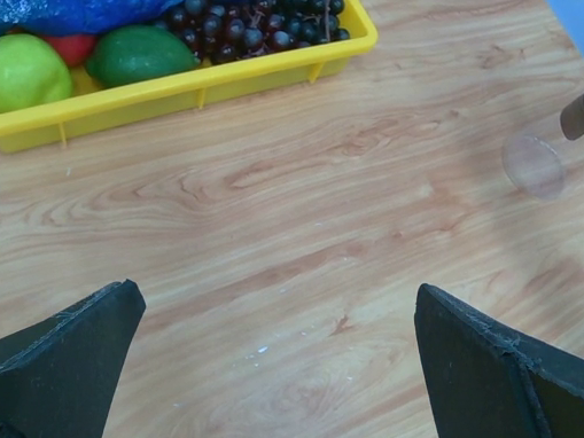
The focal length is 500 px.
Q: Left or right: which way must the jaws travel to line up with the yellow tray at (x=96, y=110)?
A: Left, as far as I can tell.
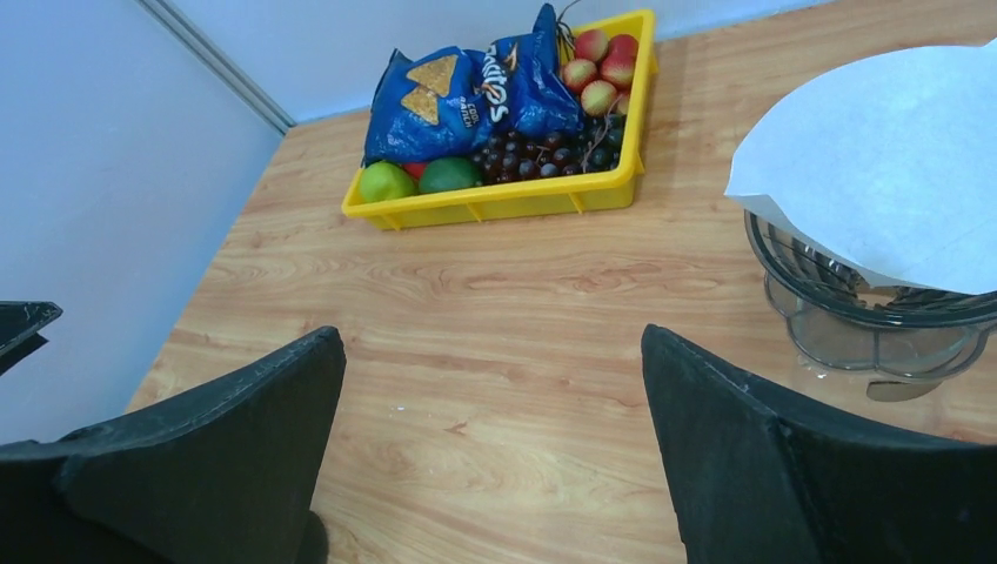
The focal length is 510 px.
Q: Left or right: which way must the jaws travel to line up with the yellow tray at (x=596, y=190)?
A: Right, as far as I can tell.
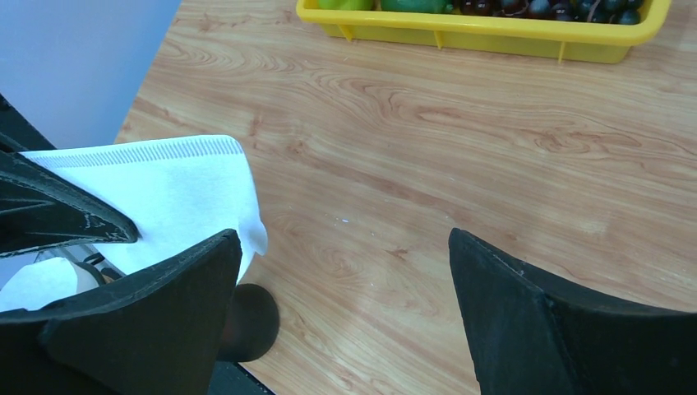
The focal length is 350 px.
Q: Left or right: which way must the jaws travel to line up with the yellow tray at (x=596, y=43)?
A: Right, as far as I can tell.
